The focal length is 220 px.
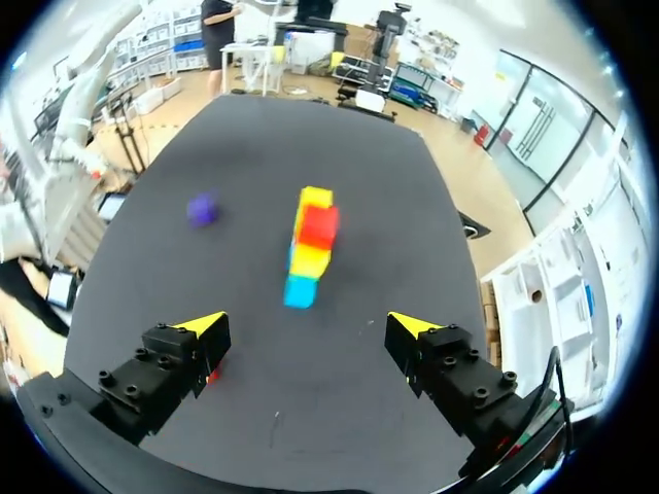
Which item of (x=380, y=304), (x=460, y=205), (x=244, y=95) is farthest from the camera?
(x=460, y=205)

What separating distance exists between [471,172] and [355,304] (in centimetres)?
282.0

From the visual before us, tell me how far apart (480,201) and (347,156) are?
2.226 m

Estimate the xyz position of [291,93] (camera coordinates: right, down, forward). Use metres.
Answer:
(-0.326, -1.977, 2.431)

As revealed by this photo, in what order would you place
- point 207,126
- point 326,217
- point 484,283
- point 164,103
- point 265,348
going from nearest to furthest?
point 326,217, point 265,348, point 207,126, point 484,283, point 164,103

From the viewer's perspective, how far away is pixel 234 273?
26.1cm

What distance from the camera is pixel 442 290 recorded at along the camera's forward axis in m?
0.296

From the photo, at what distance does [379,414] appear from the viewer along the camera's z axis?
19.0 cm

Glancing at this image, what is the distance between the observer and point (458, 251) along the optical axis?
346 mm

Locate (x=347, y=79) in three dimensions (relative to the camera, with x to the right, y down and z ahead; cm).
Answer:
(48.8, -250.4, 269.7)

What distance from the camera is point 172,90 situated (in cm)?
212.8

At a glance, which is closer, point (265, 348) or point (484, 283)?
point (265, 348)

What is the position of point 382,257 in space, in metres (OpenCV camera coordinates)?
(0.098, 0.026, 0.311)

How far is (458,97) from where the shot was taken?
2688 mm

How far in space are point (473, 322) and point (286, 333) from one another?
0.296 m

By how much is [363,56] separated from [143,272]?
11.688ft

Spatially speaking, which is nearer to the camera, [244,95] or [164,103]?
[244,95]

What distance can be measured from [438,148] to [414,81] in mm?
1659

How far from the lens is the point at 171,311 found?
0.710ft

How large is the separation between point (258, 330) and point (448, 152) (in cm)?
295.0

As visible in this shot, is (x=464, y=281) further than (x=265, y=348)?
Yes

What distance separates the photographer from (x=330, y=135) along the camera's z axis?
47.0 cm

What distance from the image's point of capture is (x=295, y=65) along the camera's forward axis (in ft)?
9.443
